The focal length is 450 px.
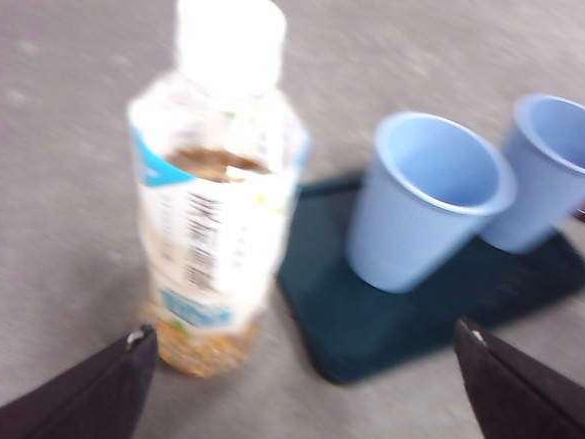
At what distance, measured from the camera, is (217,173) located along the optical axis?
5.92 inches

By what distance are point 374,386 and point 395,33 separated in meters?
0.47

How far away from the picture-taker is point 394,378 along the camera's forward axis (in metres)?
0.30

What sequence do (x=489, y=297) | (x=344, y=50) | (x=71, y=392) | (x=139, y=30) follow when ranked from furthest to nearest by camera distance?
(x=344, y=50), (x=139, y=30), (x=489, y=297), (x=71, y=392)

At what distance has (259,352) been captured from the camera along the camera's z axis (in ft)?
0.96

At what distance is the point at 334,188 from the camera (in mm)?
392

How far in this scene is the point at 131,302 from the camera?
29.8 cm

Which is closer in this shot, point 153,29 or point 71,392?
point 71,392

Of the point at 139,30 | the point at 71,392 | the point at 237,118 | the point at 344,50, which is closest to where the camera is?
the point at 71,392

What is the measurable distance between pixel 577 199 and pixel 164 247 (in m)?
0.30

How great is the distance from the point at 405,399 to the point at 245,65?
0.796 feet

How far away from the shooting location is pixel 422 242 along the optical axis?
11.08 inches

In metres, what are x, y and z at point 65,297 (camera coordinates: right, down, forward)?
(-0.142, 0.049, 0.292)

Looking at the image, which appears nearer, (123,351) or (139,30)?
(123,351)

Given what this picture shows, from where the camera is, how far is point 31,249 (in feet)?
1.01

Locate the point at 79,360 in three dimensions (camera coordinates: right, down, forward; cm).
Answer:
(-12.4, 8.2, 27.0)

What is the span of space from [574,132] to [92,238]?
37.2 centimetres

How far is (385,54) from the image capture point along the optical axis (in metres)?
0.56

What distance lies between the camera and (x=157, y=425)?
0.26m

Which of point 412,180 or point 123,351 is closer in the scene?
point 123,351

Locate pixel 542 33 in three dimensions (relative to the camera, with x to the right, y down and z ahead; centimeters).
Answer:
(38.7, -28.8, 70.1)

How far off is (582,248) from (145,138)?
0.41 m

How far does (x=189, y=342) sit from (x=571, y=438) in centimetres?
19.6
